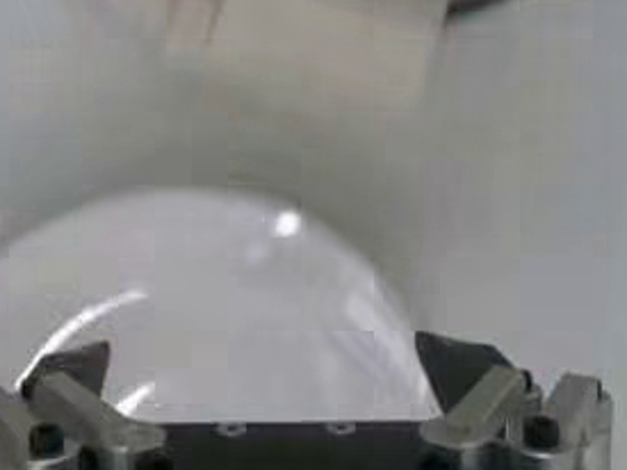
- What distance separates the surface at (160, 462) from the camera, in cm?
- approximately 15.4 cm
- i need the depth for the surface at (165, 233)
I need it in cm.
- approximately 41.6 cm
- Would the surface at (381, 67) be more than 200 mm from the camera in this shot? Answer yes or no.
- yes
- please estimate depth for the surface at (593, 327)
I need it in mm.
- approximately 550 mm
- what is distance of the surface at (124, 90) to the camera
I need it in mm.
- approximately 423 mm
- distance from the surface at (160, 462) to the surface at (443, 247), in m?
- approximately 0.371 m
